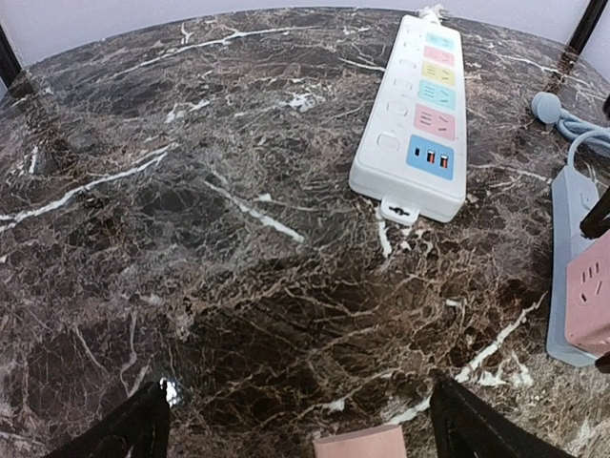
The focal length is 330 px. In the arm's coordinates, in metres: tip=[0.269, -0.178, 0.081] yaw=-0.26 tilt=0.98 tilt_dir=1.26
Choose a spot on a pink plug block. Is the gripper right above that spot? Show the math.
Pink plug block: at (382, 441)
Going straight down, the gripper lands at: (294, 407)
Offset right in the image ≈ 0.039 m
Offset up in the image ≈ -0.019 m
Image right, in the arm's axes = (cos(yaw), sin(yaw)) = (cos(-0.26), sin(-0.26)) = (0.966, -0.257)
Image up, in the arm's axes = (-sin(yaw), cos(yaw)) = (0.257, 0.966)
Move = offset right * image right + offset up * image up = 0.039 * (0.966, -0.257) + (-0.019) * (0.257, 0.966) = (0.033, -0.028) m
New position = tip + move = (0.269, -0.178) + (0.033, -0.028) = (0.302, -0.206) m
Length of the move = sqrt(0.033^2 + (-0.028)^2) = 0.043 m
Lined up (within 0.02 m)? 0.043 >= 0.02, so no
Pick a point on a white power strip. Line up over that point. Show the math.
White power strip: at (410, 162)
Going straight down, the gripper lands at: (294, 407)
Offset right in the image ≈ 0.076 m
Offset up in the image ≈ 0.142 m
Image right, in the arm's axes = (cos(yaw), sin(yaw)) = (cos(-0.26), sin(-0.26)) = (0.966, -0.257)
Image up, in the arm's axes = (-sin(yaw), cos(yaw)) = (0.257, 0.966)
Move = offset right * image right + offset up * image up = 0.076 * (0.966, -0.257) + 0.142 * (0.257, 0.966) = (0.110, 0.118) m
New position = tip + move = (0.269, -0.178) + (0.110, 0.118) = (0.379, -0.060) m
Length of the move = sqrt(0.110^2 + 0.118^2) = 0.161 m
Lined up to begin with (within 0.02 m)? 0.161 >= 0.02, so no
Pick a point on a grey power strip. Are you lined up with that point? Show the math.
Grey power strip: at (575, 195)
Going straight down, the gripper lands at: (294, 407)
Offset right in the image ≈ 0.235 m
Offset up in the image ≈ 0.128 m
Image right, in the arm's axes = (cos(yaw), sin(yaw)) = (cos(-0.26), sin(-0.26)) = (0.966, -0.257)
Image up, in the arm's axes = (-sin(yaw), cos(yaw)) = (0.257, 0.966)
Move = offset right * image right + offset up * image up = 0.235 * (0.966, -0.257) + 0.128 * (0.257, 0.966) = (0.260, 0.063) m
New position = tip + move = (0.269, -0.178) + (0.260, 0.063) = (0.529, -0.115) m
Length of the move = sqrt(0.260^2 + 0.063^2) = 0.268 m
Lined up (within 0.02 m)? 0.268 >= 0.02, so no
